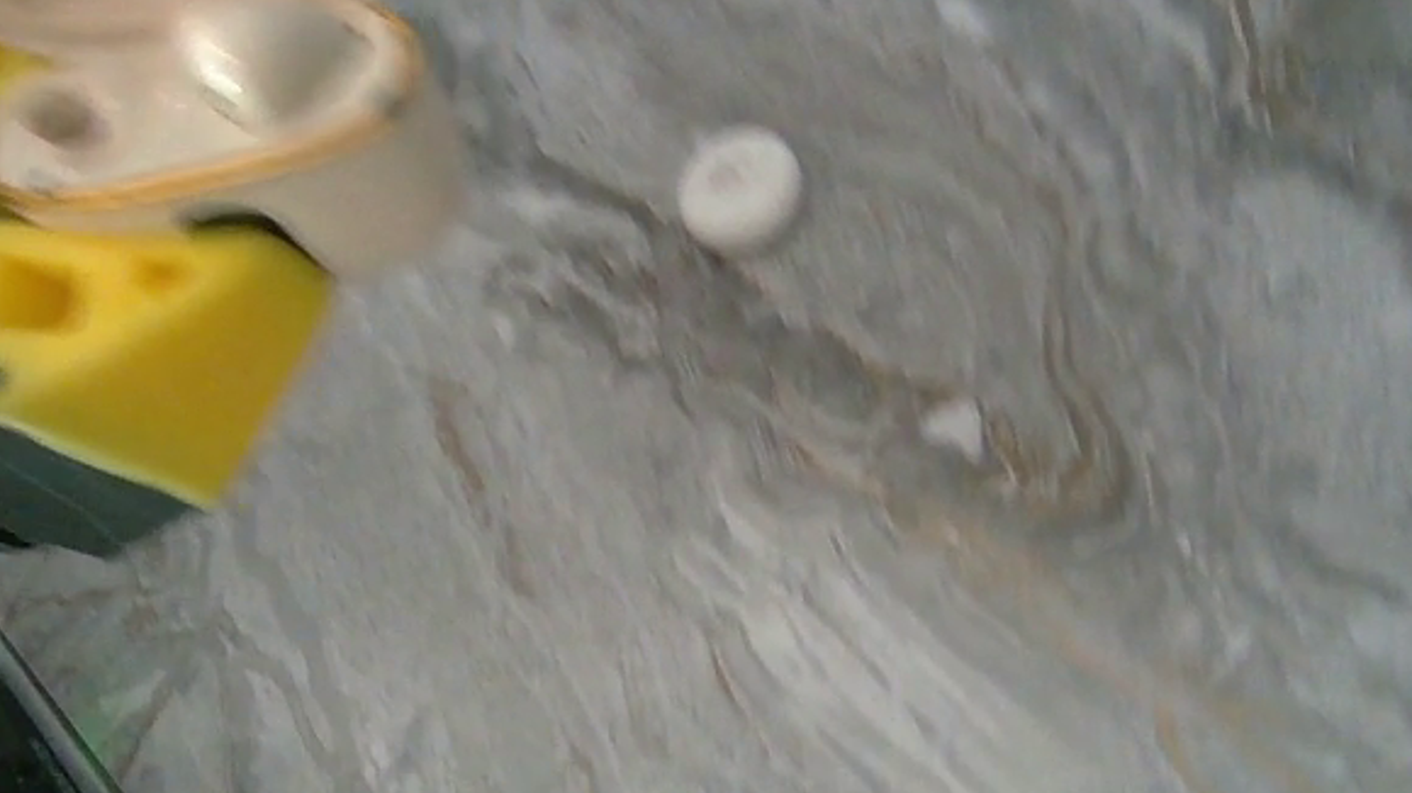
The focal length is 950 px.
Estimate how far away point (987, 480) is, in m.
0.301
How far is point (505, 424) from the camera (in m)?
0.389
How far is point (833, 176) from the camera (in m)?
0.369
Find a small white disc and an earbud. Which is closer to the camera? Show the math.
Small white disc: at (741, 186), depth ~ 36.0 cm
Earbud: at (259, 54), depth ~ 10.1 cm
Comparison: 10.1 < 36.0
Answer: earbud
